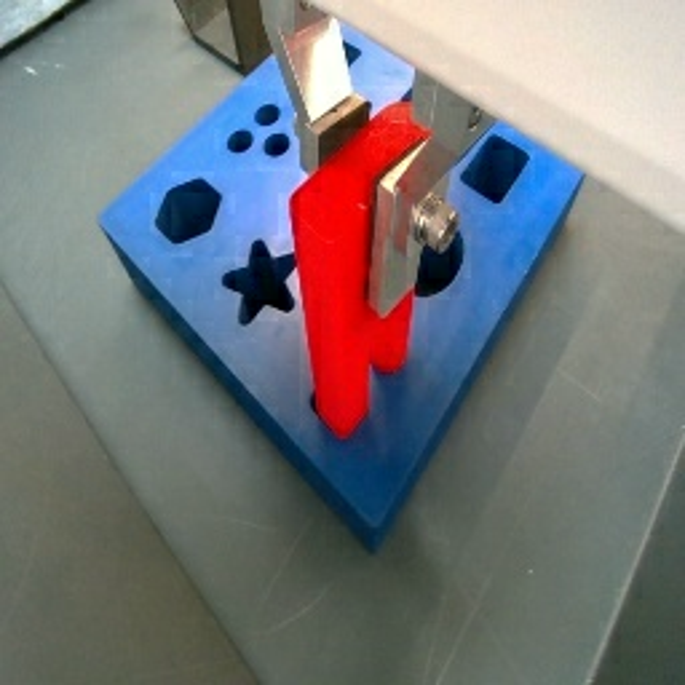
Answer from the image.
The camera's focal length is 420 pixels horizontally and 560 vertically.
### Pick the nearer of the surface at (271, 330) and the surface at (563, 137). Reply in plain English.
The surface at (563, 137), it seems.

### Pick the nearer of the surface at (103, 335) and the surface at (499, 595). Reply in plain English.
The surface at (499, 595), it seems.

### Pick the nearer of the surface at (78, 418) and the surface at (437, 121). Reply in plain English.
The surface at (437, 121), it seems.

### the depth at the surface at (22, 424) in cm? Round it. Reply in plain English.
About 23 centimetres.

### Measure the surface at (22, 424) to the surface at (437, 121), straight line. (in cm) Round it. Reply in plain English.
Straight line: 25 centimetres.

